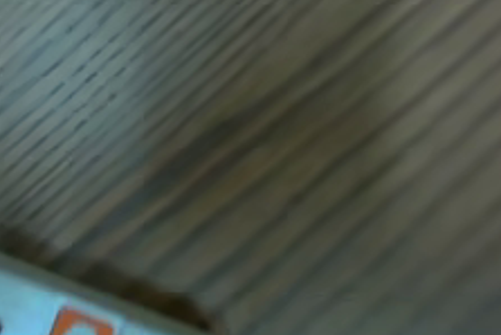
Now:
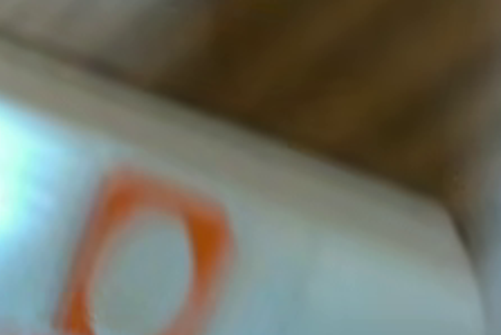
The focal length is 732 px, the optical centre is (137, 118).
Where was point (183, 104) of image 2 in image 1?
[92, 286]
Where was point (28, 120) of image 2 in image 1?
[27, 285]
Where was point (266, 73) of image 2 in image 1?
[131, 271]
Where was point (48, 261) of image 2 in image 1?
out of view
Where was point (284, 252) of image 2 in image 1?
out of view
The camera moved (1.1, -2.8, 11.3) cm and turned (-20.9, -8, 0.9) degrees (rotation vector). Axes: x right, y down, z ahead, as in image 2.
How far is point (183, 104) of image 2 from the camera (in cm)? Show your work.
Same point in image 1: (92, 286)
Lens distortion: small
Corrected for the turn = (92, 286) rotated by (20.9, 8, -0.9) degrees = (196, 15)
Disparity in y = 15 - 104 = -89 px
Pixels from centre = 15 - 118 = -103 px
Depth = (focal length * move down - pixels from centre * move ahead) / disparity = (732 * (-2.8) - (-103) * 11.3) / (-89) = (-2049.6 - (-1163.9)) / (-89) = -885.7 / (-89) = 10.0 cm
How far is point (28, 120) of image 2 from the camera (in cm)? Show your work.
Same point in image 1: (27, 285)
Lens distortion: small
Corrected for the turn = (27, 285) rotated by (20.9, 8, -0.9) degrees = (132, 15)
Disparity in y = 15 - 120 = -105 px
Pixels from centre = 15 - 118 = -103 px
Depth = (focal length * move down - pixels from centre * move ahead) / disparity = (732 * (-2.8) - (-103) * 11.3) / (-105) = (-2049.6 - (-1163.9)) / (-105) = -885.7 / (-105) = 8.4 cm
